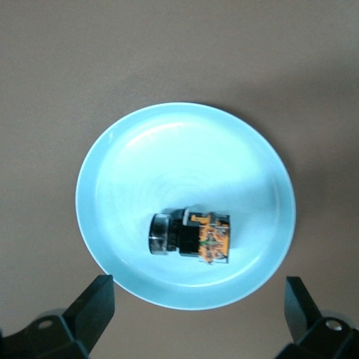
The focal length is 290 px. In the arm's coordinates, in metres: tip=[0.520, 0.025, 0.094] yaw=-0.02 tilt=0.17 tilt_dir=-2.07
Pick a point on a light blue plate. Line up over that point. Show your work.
Light blue plate: pixel (185, 149)
Going straight down, the gripper lands at: (211, 238)
Error right in the image ~ -0.023 m
Error up in the image ~ 0.070 m
Image right, in the arm's axes = (cos(yaw), sin(yaw)) = (cos(-0.02), sin(-0.02)) = (1.000, -0.020)
Image up, in the arm's axes = (-sin(yaw), cos(yaw)) = (0.020, 1.000)
Move = error right * image right + error up * image up = -0.023 * (1.000, -0.020) + 0.070 * (0.020, 1.000) = (-0.022, 0.070) m
Target = tip + move = (0.520, 0.025) + (-0.022, 0.070) = (0.498, 0.095) m
Distance to move = sqrt((-0.022)**2 + 0.070**2) = 0.073 m
Lined up before moving (within 0.02 m)? 0.073 >= 0.02, so no
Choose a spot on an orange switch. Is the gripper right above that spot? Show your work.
Orange switch: pixel (193, 235)
Going straight down, the gripper lands at: (211, 238)
Error right in the image ~ -0.015 m
Error up in the image ~ 0.003 m
Image right, in the arm's axes = (cos(yaw), sin(yaw)) = (cos(-0.02), sin(-0.02)) = (1.000, -0.020)
Image up, in the arm's axes = (-sin(yaw), cos(yaw)) = (0.020, 1.000)
Move = error right * image right + error up * image up = -0.015 * (1.000, -0.020) + 0.003 * (0.020, 1.000) = (-0.015, 0.003) m
Target = tip + move = (0.520, 0.025) + (-0.015, 0.003) = (0.505, 0.028) m
Distance to move = sqrt((-0.015)**2 + 0.003**2) = 0.015 m
Lined up (within 0.02 m)? 0.015 < 0.02, so yes
